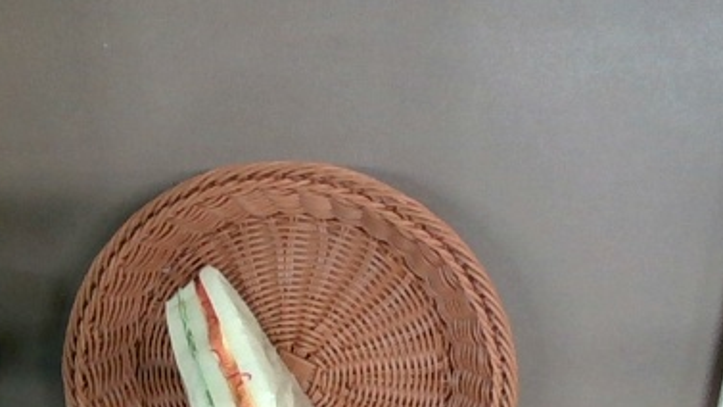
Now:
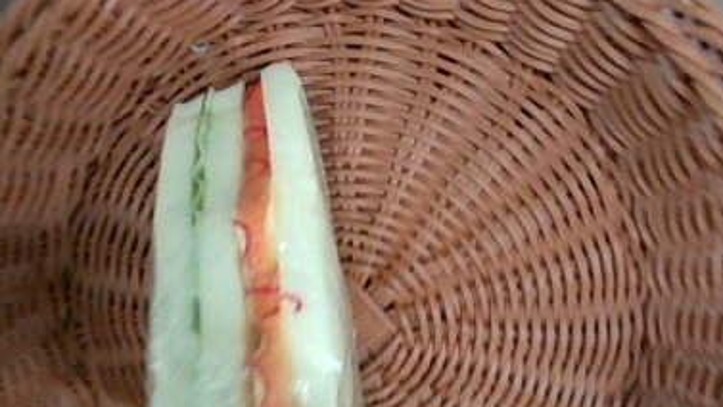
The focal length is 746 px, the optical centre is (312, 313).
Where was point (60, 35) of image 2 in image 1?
[103, 296]
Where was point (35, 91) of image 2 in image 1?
[100, 323]
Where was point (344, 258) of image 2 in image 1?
[276, 340]
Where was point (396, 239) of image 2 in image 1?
[297, 321]
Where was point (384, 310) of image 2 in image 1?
[307, 357]
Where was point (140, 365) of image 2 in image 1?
out of view
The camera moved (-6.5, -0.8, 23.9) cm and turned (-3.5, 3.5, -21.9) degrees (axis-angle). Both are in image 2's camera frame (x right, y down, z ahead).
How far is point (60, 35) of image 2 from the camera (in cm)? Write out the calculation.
Match in image 1: (103, 296)
Lens distortion: small
With the camera's turn undone = (103, 296) rotated by (3.5, -3.5, 21.9) degrees = (83, 163)
Disparity in y = 163 − 35 = 128 px
Pixels from centre = 163 − 313 = -150 px
Depth = (focal length × move down − pixels from centre × move ahead) / disparity = (746 × (-0.8) − (-150) × 23.9) / 128 = (-596.8 − (-3585)) / 128 = 2988.2 / 128 = 23.3 cm
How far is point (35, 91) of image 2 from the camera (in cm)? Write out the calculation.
Match in image 1: (100, 323)
Lens distortion: small
With the camera's turn undone = (100, 323) rotated by (3.5, -3.5, 21.9) degrees = (71, 188)
Disparity in y = 188 − 91 = 97 px
Pixels from centre = 188 − 313 = -125 px
Depth = (focal length × move down − pixels from centre × move ahead) / disparity = (746 × (-0.8) − (-125) × 23.9) / 97 = (-596.8 − (-2987.5)) / 97 = 2390.7 / 97 = 24.6 cm
